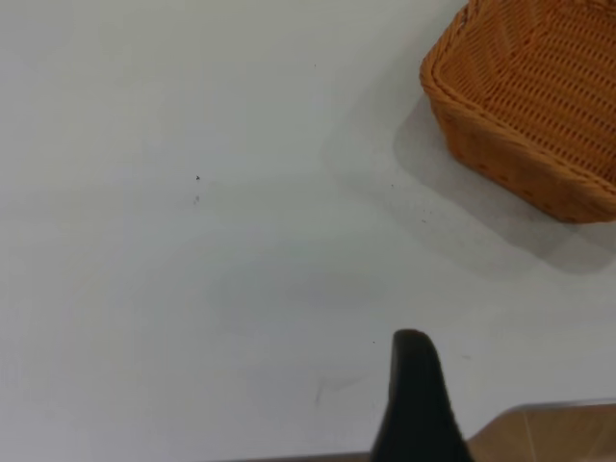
### Give me the direct distance from pixel 543,296 to pixel 432,98. Use mm.
173 mm

### Order pixel 129,88 and pixel 12,439 by distance to the camera: which is closest?
pixel 12,439

### Do you think pixel 525,398 or pixel 17,102 is closer to the camera?
pixel 525,398

